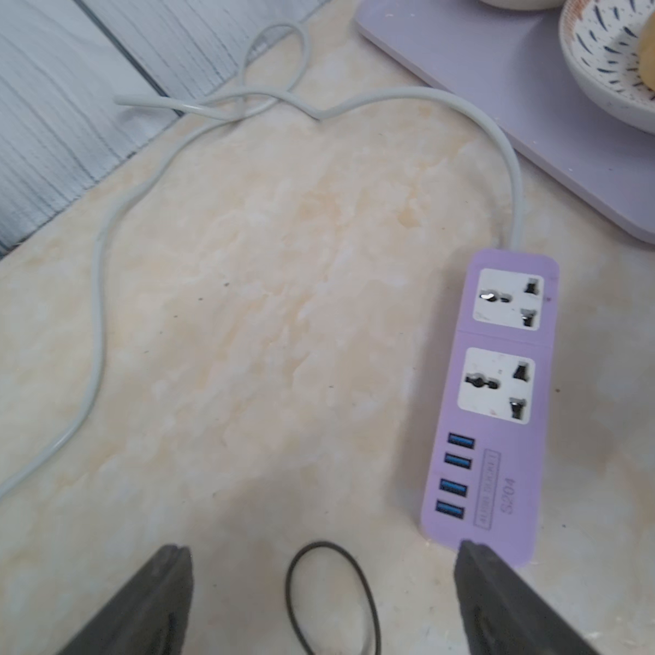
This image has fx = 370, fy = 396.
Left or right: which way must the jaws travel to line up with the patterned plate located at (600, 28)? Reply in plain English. Aligning the TCP with the patterned plate requires a shift to the right.
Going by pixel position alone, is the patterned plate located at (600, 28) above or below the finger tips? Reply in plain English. The patterned plate located at (600, 28) appears above the finger tips in the image.
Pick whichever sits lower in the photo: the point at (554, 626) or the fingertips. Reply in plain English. The point at (554, 626) is lower in the photo.
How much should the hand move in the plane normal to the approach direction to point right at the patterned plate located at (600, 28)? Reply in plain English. The alignment correction needed for the patterned plate located at (600, 28) in the tool frame is 0.213 metres to the right and 0.154 metres up.
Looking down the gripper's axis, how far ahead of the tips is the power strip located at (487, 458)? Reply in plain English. The remaining forward travel before the fingers are even with the power strip located at (487, 458) is 0.061 metres.
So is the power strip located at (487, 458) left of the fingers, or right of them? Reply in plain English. The lateral correction needed for the power strip located at (487, 458) is to the right.
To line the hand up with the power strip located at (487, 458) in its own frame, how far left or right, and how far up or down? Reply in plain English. To line the gripper up with the power strip located at (487, 458) in its own frame, it should move 0.082 metres to the right and 0.032 metres down.
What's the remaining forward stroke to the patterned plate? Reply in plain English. Counting only the direction the gripper points, the patterned plate is ahead of the jaw tips by 0.267 metres.
